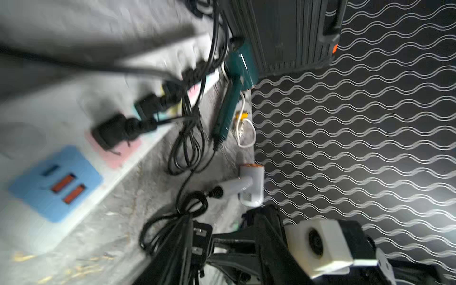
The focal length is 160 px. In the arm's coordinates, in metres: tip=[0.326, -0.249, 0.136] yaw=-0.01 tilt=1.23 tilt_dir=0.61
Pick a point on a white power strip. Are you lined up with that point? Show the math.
White power strip: pixel (48, 120)
Where the gripper would land, going straight down: (98, 200)
Error right in the picture ≈ -0.049 m
Error up in the picture ≈ 0.059 m
Picture right, in the arm's axes = (cos(yaw), sin(yaw)) = (cos(-0.01), sin(-0.01)) = (1.000, -0.010)
Picture up, in the arm's axes = (-sin(yaw), cos(yaw)) = (0.010, 1.000)
Move = error right × picture right + error up × picture up = -0.049 × (1.000, -0.010) + 0.059 × (0.010, 1.000) = (-0.048, 0.059) m
Target = tip + move = (0.326, -0.249) + (-0.048, 0.059) = (0.278, -0.190) m
Distance to move = √((-0.048)² + 0.059²) = 0.076 m
Lined up (within 0.02 m)? 0.076 ≥ 0.02, so no
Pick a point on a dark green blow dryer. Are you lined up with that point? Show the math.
Dark green blow dryer: pixel (239, 64)
Where the gripper would land, going straight down: (98, 200)
Error right in the picture ≈ 0.246 m
Error up in the picture ≈ 0.232 m
Picture right, in the arm's axes = (cos(yaw), sin(yaw)) = (cos(-0.01), sin(-0.01)) = (1.000, -0.010)
Picture up, in the arm's axes = (-sin(yaw), cos(yaw)) = (0.010, 1.000)
Move = error right × picture right + error up × picture up = 0.246 × (1.000, -0.010) + 0.232 × (0.010, 1.000) = (0.248, 0.230) m
Target = tip + move = (0.326, -0.249) + (0.248, 0.230) = (0.574, -0.019) m
Distance to move = √(0.248² + 0.230²) = 0.338 m
Lined up (within 0.02 m)? 0.338 ≥ 0.02, so no
